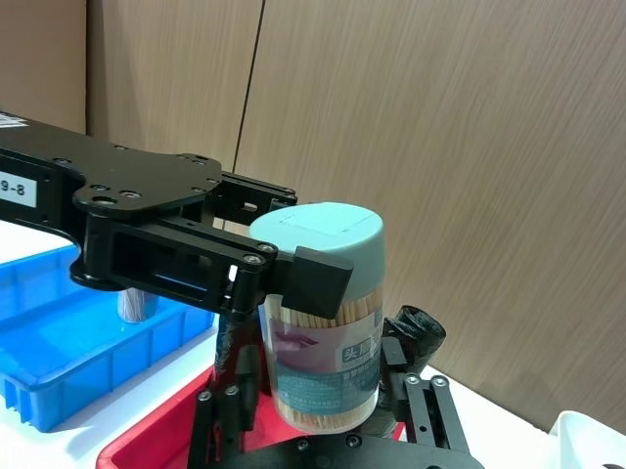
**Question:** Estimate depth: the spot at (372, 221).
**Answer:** Around 13 cm

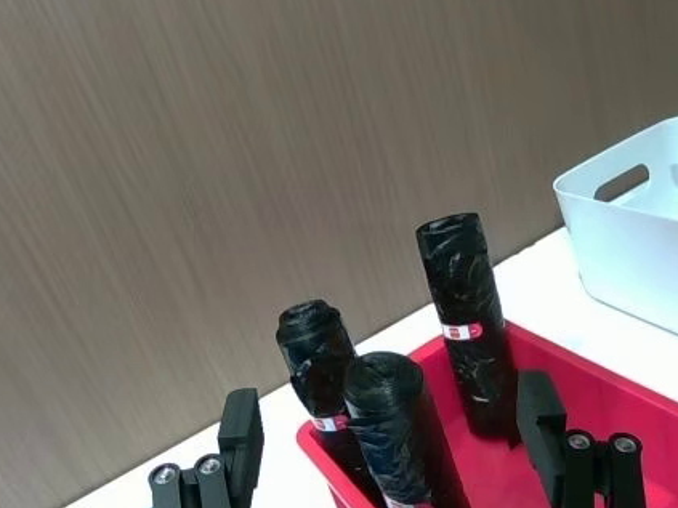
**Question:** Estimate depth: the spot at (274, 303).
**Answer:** Around 60 cm

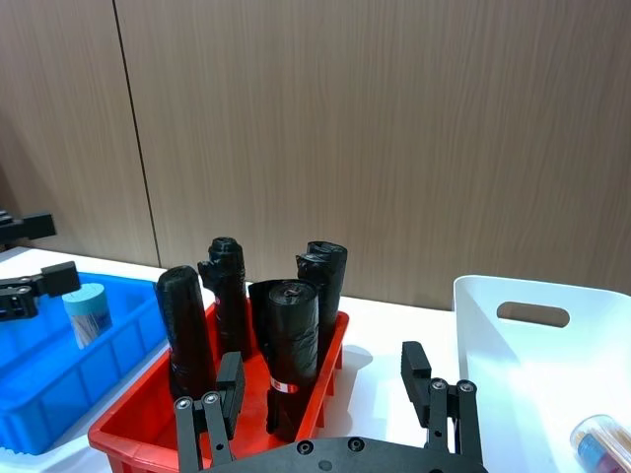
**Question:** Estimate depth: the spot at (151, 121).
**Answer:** Around 66 cm

